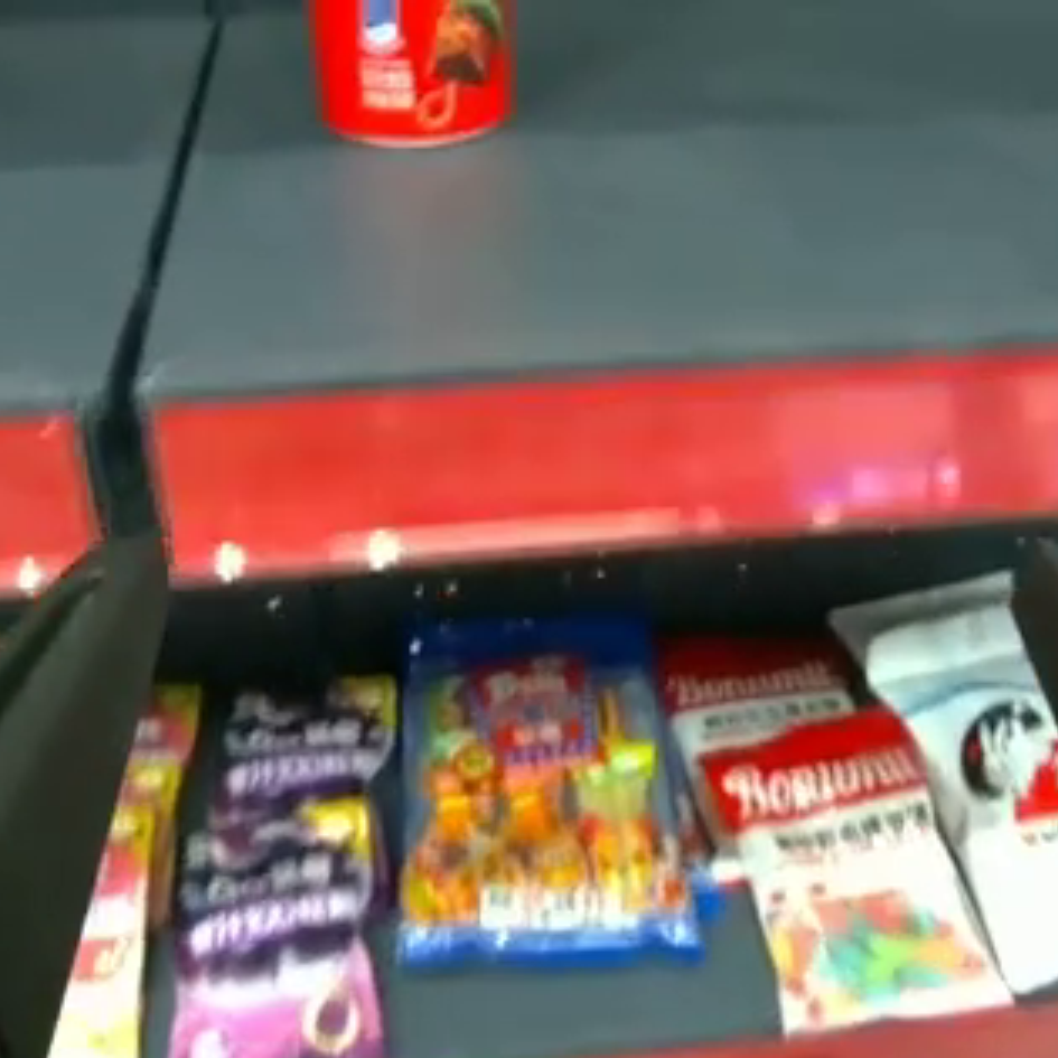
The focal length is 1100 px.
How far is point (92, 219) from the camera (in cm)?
32.0
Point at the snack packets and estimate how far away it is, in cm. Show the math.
Pixel: (518, 807)
Edge pixels: (407, 793), (683, 787)
Span in pixels = √((683 - 407)² + (793 - 787)²) = 276 px
Actual span ≈ 15.7 cm
Distance = focal length · actual span / span in pixels = 1100 · 15.7 / 276 = 62.6 cm
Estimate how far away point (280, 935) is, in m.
0.581
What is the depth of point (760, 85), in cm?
39.0
